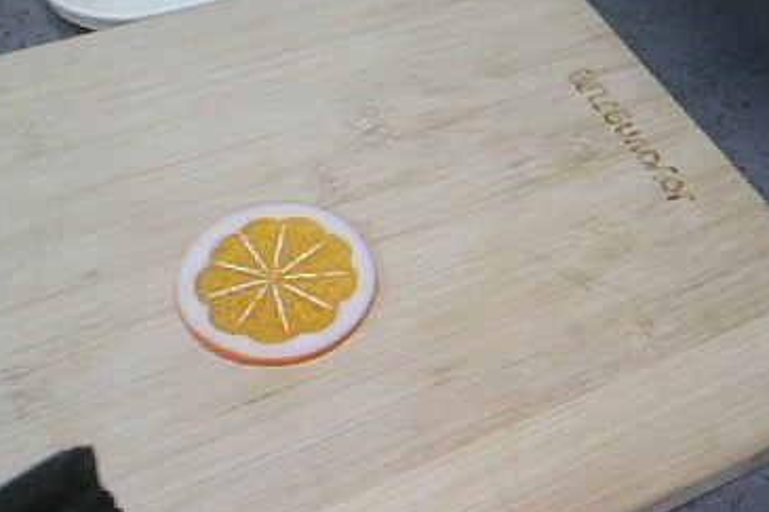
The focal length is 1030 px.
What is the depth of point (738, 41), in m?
0.412
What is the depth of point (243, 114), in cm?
34.8
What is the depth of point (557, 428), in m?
0.285
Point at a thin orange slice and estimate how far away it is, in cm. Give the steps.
Position in the image: (277, 283)
Opposite edges: (178, 283), (376, 283)
Size in pixels = 376 - 178 = 198 px
Physical size ≈ 5.7 cm
Depth = focal length · physical size / size in pixels = 1030 · 5.7 / 198 = 29.7 cm
